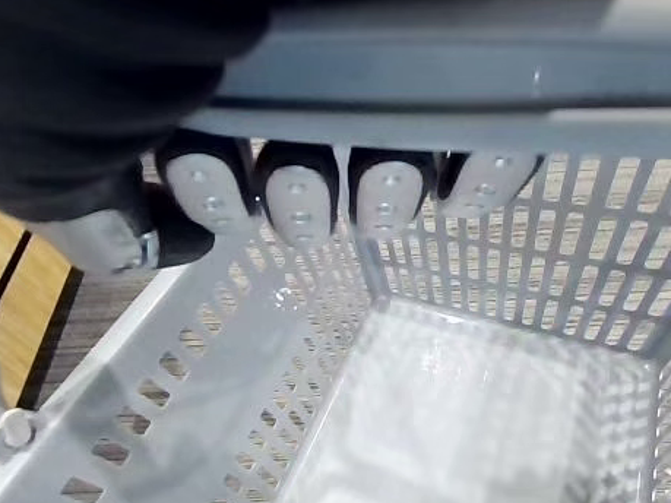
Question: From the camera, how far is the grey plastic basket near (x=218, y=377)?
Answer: 0.219 metres

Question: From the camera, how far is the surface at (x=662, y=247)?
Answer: 0.247 metres

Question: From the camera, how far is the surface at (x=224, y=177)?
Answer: 0.081 metres

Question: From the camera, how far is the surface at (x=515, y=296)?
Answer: 0.319 metres

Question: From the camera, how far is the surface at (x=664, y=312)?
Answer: 0.270 metres

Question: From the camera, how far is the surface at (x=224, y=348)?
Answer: 0.220 metres

